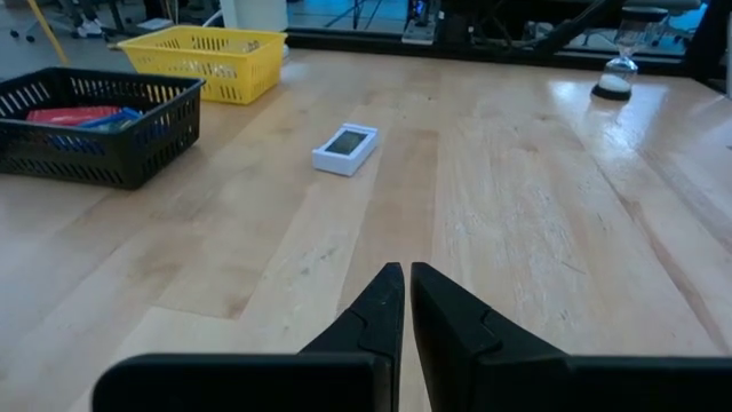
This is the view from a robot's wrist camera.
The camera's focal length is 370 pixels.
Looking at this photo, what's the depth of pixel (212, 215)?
251 millimeters
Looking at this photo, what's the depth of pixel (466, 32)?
596 millimeters
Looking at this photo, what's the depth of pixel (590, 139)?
371 millimeters
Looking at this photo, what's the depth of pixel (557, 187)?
295 millimeters
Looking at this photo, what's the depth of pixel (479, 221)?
257 millimeters
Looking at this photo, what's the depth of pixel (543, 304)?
198 millimeters
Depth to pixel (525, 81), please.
515 millimeters
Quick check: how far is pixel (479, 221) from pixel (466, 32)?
457 millimeters
